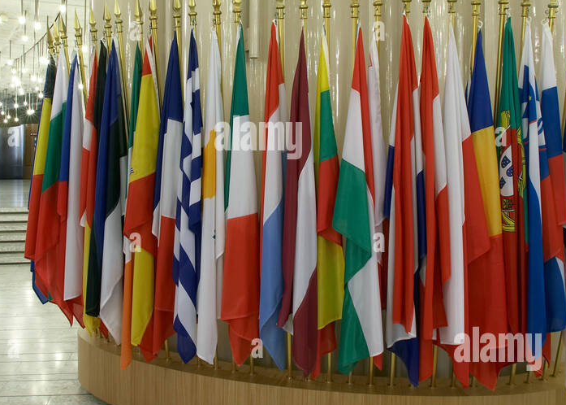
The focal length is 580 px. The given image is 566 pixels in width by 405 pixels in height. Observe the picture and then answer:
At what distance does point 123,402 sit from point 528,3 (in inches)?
122

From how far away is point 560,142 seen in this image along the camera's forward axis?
9.26 feet

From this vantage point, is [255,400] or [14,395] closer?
[255,400]

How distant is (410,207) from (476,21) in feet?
3.21

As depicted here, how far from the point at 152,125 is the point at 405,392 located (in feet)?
6.29

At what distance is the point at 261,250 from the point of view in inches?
113

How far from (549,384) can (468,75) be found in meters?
1.64

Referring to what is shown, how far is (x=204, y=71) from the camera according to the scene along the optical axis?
10.4 feet

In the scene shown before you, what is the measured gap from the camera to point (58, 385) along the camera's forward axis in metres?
3.86

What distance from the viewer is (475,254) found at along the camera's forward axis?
8.86 feet

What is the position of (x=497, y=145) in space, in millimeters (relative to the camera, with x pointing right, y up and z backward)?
(1039, 277, -2833)

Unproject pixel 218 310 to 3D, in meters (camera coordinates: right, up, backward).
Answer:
(-0.34, -0.56, -3.00)

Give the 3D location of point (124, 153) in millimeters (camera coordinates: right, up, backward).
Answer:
(-914, 284, -3266)

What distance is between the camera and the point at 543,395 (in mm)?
2992

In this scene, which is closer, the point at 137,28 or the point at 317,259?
the point at 317,259

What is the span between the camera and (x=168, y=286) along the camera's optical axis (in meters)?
3.09

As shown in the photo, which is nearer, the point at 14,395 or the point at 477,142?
the point at 477,142

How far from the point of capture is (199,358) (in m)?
3.12

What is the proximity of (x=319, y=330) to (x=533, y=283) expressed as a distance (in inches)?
40.3

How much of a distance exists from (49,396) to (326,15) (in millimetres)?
2874

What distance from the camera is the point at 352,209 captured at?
272 centimetres
